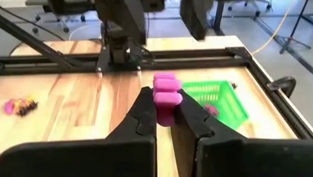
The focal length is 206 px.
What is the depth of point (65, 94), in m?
0.507
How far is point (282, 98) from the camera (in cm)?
47.0
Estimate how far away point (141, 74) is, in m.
0.570
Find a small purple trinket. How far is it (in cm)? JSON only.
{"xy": [166, 97], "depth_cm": 9.0}
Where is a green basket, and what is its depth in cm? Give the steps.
Pixel: (217, 99)
Endpoints: (201, 81), (245, 120)
Apparent span = sqrt((245 - 201)**2 + (120 - 81)**2) = 59 px
Actual span ~ 12.6 cm
Depth = focal length * actual span / apparent span = 206 * 12.6 / 59 = 44.0 cm
